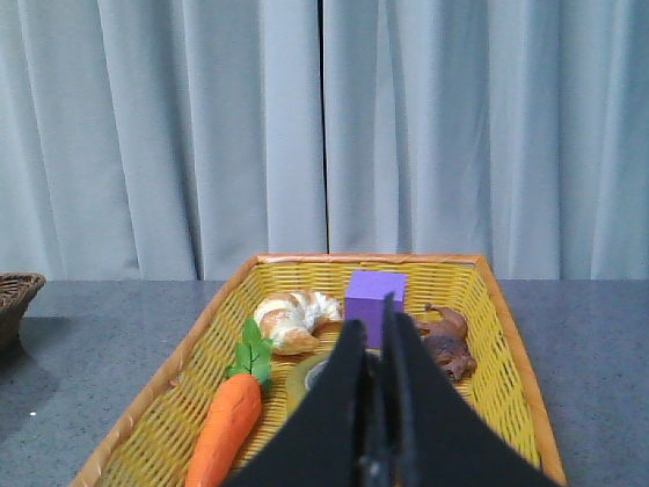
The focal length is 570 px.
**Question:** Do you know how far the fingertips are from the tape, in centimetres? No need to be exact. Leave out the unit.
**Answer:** 36

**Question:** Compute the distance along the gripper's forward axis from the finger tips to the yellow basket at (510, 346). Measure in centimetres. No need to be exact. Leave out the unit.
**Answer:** 31

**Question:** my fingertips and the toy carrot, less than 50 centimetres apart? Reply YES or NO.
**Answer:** YES.

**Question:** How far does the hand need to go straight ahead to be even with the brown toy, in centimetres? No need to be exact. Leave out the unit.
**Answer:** 36

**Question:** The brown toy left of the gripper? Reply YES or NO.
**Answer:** NO.

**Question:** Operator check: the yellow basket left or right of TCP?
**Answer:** right

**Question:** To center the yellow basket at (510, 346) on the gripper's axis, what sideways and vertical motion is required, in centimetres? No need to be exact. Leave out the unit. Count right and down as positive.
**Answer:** 11, 21

